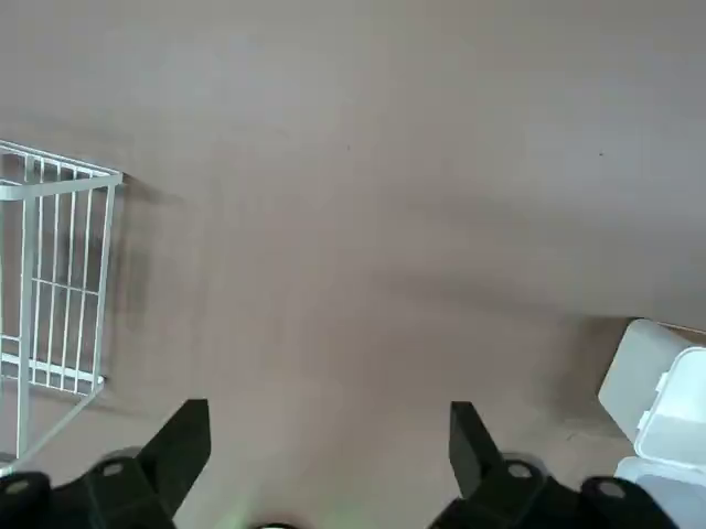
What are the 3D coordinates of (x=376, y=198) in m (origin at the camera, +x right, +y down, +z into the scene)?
(0.027, -0.088, 0.528)

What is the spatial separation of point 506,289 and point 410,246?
5.46 inches

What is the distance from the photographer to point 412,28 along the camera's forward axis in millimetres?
472

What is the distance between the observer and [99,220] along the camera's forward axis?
21.36 inches

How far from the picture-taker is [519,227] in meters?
0.533

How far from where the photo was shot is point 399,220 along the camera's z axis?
0.535 metres

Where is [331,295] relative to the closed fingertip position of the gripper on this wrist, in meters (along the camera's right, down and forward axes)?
(-0.023, -0.017, 0.409)

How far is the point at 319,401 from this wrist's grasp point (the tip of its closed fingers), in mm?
478

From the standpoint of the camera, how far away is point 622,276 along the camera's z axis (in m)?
0.546

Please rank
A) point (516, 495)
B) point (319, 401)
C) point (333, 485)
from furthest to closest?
1. point (333, 485)
2. point (319, 401)
3. point (516, 495)

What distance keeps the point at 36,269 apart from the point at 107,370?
6.56 inches

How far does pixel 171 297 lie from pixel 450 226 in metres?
0.378

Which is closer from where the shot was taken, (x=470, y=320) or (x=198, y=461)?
(x=198, y=461)

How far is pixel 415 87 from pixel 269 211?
8.94 inches

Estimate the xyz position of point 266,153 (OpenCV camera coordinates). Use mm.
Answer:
(-107, -141, 516)

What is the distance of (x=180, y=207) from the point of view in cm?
53.8

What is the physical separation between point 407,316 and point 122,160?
41.0 cm

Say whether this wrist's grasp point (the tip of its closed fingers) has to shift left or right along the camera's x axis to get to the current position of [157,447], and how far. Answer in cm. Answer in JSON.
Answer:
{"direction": "left", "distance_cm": 4.2}

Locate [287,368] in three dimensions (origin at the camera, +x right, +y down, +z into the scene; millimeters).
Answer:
(-94, 137, 598)

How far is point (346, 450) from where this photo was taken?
0.634m

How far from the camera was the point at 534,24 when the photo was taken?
468 mm

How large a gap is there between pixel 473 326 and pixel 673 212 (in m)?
0.280

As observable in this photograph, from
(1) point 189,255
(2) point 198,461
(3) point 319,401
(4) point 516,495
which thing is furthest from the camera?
(3) point 319,401

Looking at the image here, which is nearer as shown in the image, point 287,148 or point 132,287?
point 287,148

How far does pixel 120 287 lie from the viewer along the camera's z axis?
570 mm

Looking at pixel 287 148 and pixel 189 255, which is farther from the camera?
pixel 189 255

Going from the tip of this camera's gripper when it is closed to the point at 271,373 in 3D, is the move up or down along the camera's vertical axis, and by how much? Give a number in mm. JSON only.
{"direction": "down", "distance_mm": 93}
